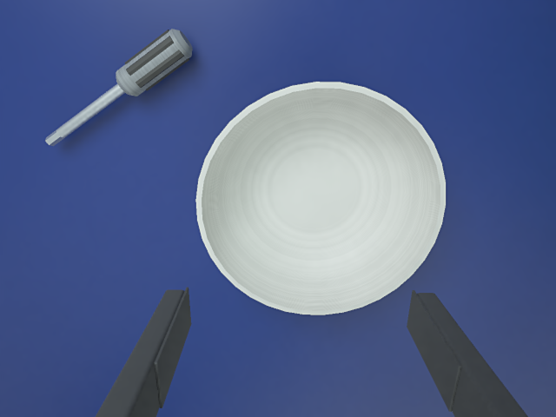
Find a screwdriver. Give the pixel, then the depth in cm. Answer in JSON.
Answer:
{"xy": [135, 76], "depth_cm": 21.3}

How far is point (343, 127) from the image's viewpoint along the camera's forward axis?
23.1 cm

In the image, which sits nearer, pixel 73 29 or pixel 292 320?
pixel 73 29

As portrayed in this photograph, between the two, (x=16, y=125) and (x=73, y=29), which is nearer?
(x=73, y=29)

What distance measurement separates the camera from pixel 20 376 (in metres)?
0.316

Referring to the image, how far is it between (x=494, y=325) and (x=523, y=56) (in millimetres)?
195

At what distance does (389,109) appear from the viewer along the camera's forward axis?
0.199 m

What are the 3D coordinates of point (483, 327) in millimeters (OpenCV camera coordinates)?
(160, 93, 296)

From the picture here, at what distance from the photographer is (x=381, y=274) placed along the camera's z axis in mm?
243

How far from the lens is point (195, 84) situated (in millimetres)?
232

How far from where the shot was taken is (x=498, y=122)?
239 mm

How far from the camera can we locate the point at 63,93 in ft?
0.767

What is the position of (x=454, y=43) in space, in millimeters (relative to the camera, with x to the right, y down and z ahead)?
(103, -97, 223)

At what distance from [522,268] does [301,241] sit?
163mm

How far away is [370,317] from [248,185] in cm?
14.2

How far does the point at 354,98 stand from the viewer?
20.5 cm

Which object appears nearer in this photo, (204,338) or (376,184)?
(376,184)

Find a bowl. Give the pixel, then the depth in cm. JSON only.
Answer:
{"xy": [321, 198], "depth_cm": 25.4}

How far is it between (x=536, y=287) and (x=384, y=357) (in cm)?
12.5
